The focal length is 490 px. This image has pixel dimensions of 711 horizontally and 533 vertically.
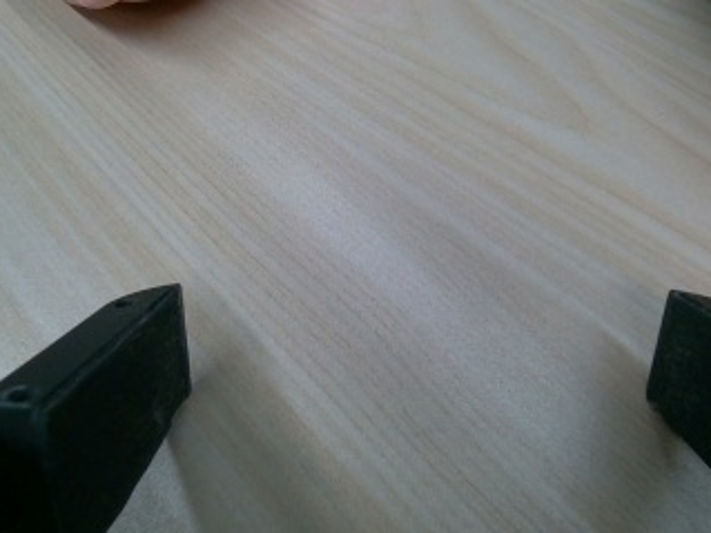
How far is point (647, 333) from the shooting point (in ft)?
0.332

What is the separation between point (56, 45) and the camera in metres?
0.146

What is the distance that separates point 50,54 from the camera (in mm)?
144

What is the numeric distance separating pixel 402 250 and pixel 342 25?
0.080 meters

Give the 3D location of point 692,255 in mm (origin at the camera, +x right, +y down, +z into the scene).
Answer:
(78, -3, 110)

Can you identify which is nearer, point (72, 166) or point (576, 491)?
point (576, 491)

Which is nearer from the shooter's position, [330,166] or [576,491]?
[576,491]

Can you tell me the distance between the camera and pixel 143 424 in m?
0.070

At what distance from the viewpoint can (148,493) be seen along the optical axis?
9.0 centimetres

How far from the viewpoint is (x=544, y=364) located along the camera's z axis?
9.9 centimetres

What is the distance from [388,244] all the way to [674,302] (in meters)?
0.058

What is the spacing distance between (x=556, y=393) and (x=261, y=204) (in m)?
0.078

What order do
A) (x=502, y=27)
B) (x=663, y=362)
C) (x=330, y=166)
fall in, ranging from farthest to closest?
(x=502, y=27) → (x=330, y=166) → (x=663, y=362)

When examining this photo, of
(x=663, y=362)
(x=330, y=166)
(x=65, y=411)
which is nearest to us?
(x=65, y=411)

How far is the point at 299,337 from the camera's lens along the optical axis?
0.103m

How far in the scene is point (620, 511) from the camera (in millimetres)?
86

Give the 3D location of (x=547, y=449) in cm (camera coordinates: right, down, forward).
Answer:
(3.7, 3.5, 9.1)

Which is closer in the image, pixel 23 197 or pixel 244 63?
pixel 23 197

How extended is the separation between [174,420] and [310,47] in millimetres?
109

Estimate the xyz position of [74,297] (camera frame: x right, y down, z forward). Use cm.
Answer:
(-6.2, 0.7, 10.8)

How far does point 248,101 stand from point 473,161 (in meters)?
0.063

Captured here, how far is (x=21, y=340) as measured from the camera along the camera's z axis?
10.4 centimetres

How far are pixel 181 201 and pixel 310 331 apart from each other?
0.047 meters
